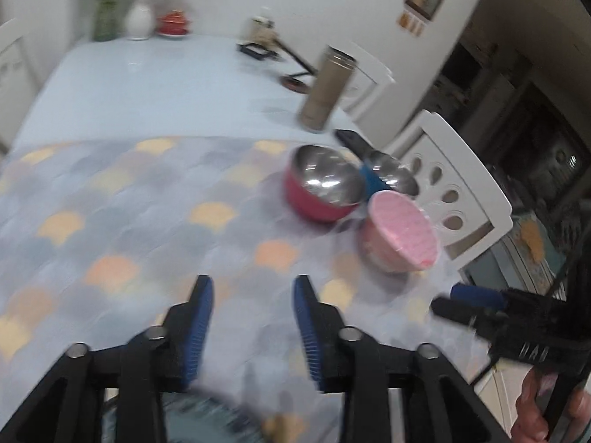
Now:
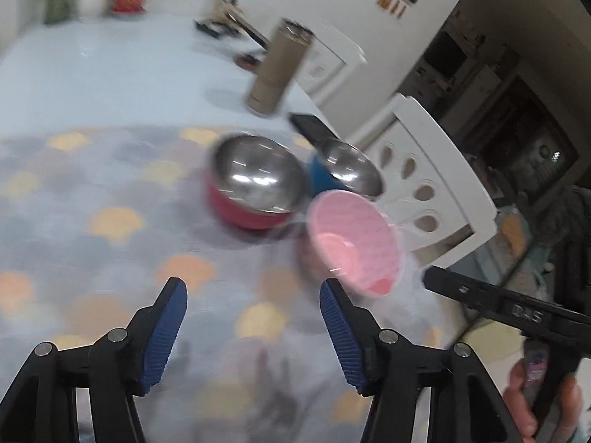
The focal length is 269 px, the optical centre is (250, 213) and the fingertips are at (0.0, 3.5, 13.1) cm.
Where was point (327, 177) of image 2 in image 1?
[377, 181]
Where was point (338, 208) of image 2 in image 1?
[386, 205]
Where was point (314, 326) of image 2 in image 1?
[374, 299]
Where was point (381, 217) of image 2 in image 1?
[419, 212]
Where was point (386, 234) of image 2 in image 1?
[423, 225]
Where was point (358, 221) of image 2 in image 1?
[401, 216]
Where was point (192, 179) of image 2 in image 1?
[270, 181]
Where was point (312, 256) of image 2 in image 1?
[371, 242]
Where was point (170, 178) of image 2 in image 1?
[251, 180]
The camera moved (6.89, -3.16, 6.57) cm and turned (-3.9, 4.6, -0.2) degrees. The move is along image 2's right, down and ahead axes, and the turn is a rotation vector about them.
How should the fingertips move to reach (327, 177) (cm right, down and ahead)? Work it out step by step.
Match in image 1: (377, 181)
Lens distortion: too large to triangulate
Depth ≈ 33.4 cm
Right of the camera ≈ 9.9 cm
Down from the camera ≈ -4.6 cm
Offset = (right, down, depth) - fingertips = (9.9, -4.6, 33.4) - (0.0, 3.5, 13.1) = (9.9, -8.1, 20.3) cm
Would closing now pinch that exact spot? no
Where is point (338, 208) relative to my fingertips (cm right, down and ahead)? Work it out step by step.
Match in image 1: (386, 205)
Lens distortion: too large to triangulate
Depth ≈ 32.7 cm
Right of the camera ≈ 11.2 cm
Down from the camera ≈ -0.5 cm
Offset = (right, down, depth) - fingertips = (11.2, -0.5, 32.7) - (0.0, 3.5, 13.1) = (11.2, -4.0, 19.6) cm
Would closing now pinch that exact spot? no
